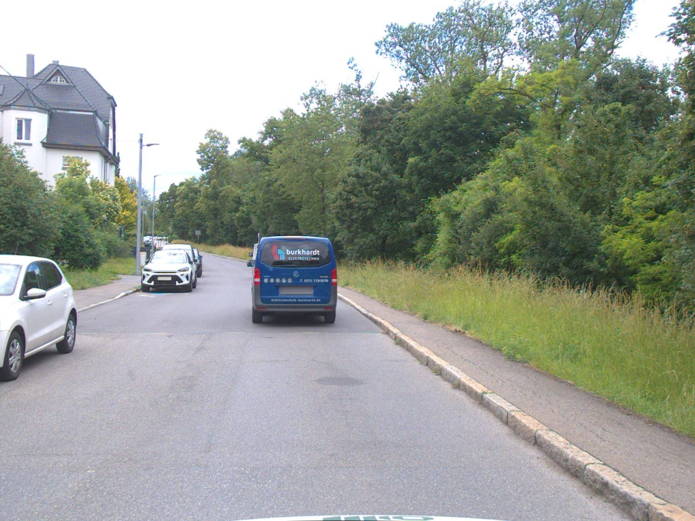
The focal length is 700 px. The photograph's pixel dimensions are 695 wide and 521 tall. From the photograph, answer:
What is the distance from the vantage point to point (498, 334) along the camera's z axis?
12643 millimetres

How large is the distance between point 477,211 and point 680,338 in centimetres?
1369

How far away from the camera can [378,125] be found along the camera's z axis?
141 ft

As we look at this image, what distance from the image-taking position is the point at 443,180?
37720 millimetres

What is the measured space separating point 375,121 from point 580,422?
38.3 meters

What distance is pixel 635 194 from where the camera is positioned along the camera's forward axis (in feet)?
55.5

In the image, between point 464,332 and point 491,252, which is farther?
point 491,252

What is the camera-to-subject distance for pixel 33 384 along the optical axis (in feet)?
25.7

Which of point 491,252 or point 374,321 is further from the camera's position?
point 491,252

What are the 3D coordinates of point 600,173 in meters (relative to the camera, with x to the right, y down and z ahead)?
(6.59, -2.17, 18.29)

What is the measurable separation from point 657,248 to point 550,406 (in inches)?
438

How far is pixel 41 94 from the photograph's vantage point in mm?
59045

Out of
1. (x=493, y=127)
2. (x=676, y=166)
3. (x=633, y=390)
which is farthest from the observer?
(x=493, y=127)

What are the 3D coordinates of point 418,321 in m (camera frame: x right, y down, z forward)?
(1.52, 1.26, 15.10)

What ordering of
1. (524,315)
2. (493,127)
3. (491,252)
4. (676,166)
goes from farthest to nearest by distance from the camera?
(493,127) → (491,252) → (524,315) → (676,166)

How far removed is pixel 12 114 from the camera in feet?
186

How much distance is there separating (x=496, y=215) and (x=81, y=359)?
14685 millimetres

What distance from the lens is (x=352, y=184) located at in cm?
4075

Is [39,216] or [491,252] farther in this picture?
[39,216]

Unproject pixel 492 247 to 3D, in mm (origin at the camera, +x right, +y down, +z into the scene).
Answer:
(4437, -386, 21520)

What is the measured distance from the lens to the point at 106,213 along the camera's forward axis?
53.9 m

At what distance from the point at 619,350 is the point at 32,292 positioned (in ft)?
26.3

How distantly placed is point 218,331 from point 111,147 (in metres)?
63.3
